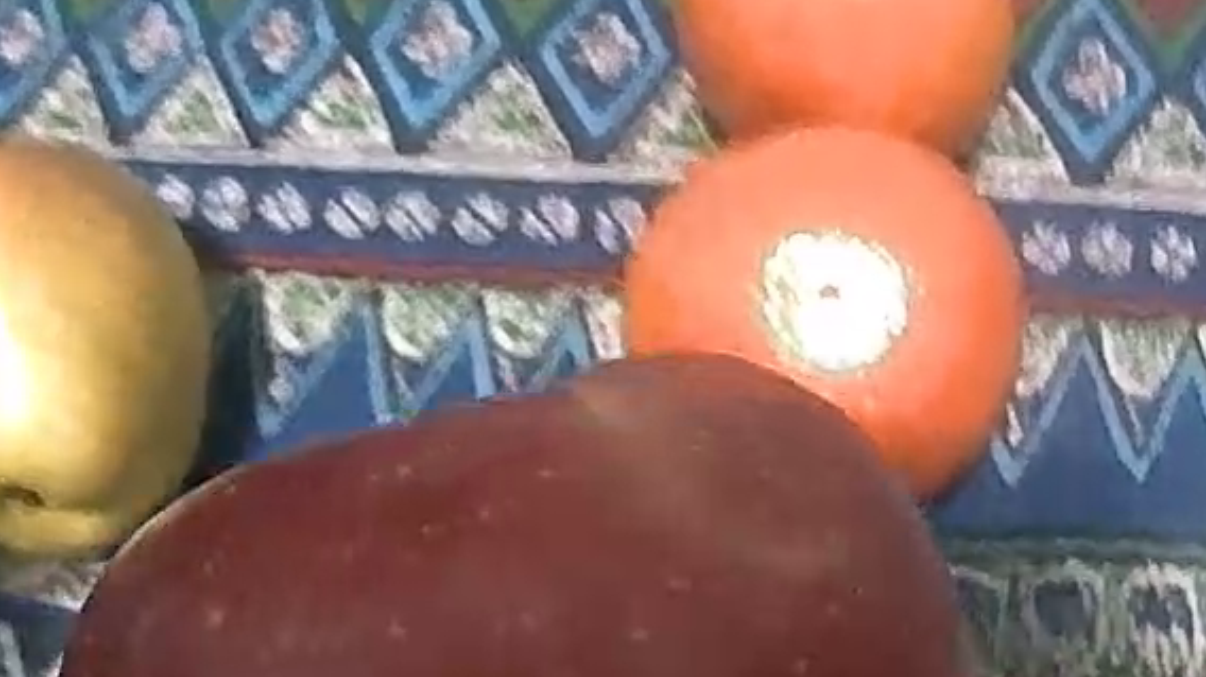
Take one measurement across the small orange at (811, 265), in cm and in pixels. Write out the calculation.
Actual span ≈ 6.3 cm
Edges: (669, 195), (1015, 367)
Span in pixels = √((1015 − 669)² + (367 − 195)²) = 386 px
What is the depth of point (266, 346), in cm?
26.5
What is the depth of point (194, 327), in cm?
22.6
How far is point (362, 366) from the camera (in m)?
0.261
